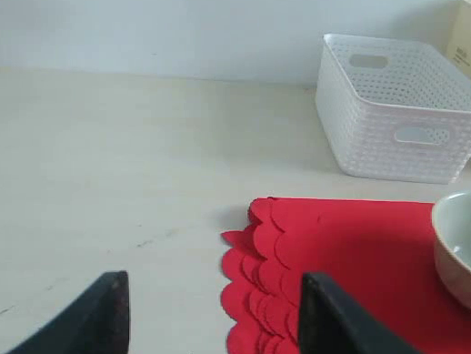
How far away along the pointing direction is the red cloth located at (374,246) from the gripper fingertips (metres)? -> About 0.24 m, forward only.
Gripper needs to go left or right to reach the red cloth? -> Right, no doubt.
Teleop check — nudging the hand 0.6 m forward, would it still be short of the bowl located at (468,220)? True or false? -> false
